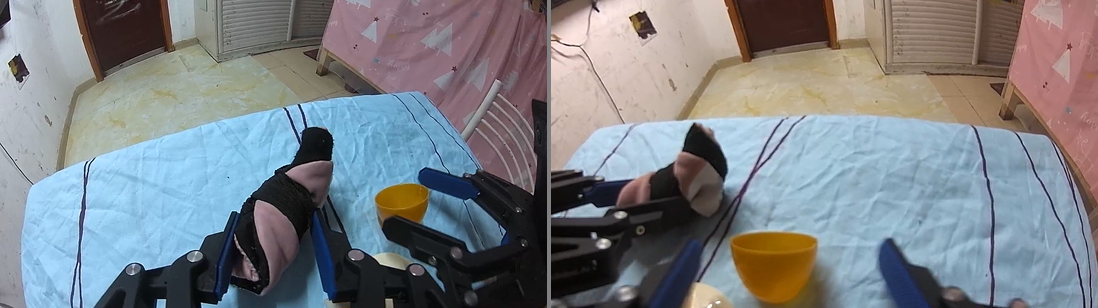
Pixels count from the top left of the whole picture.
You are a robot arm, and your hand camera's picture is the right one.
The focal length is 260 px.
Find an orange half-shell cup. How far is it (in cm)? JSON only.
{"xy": [773, 266], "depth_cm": 10.4}
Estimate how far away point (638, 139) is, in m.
0.260
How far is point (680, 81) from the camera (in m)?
1.710
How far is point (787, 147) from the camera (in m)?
0.196
